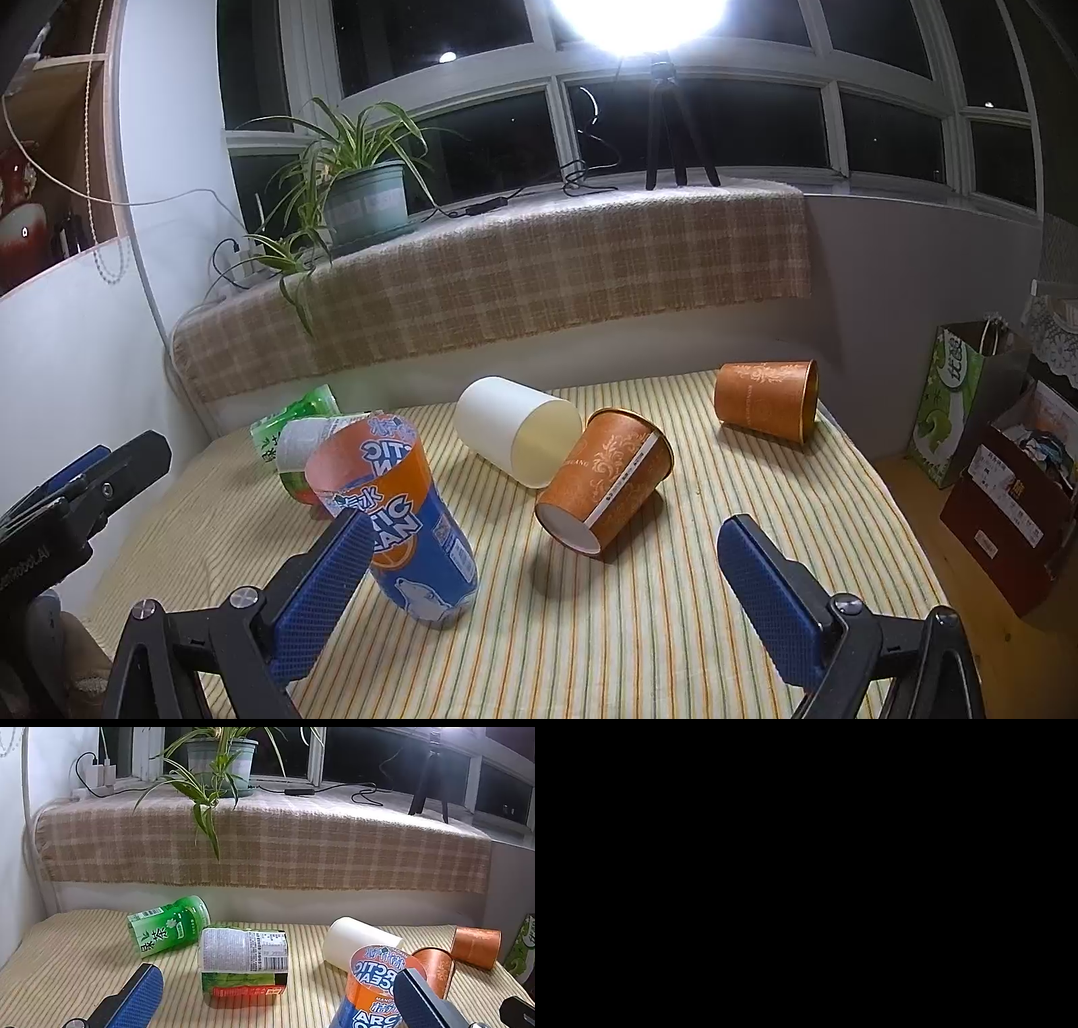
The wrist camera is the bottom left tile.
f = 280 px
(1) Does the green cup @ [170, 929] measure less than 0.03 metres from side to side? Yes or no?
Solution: no
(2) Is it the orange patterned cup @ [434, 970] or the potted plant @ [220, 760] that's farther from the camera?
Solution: the potted plant
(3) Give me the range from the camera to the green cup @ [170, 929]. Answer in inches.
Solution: 14.6 inches
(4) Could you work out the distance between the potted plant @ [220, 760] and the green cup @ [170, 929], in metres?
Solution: 0.247 metres
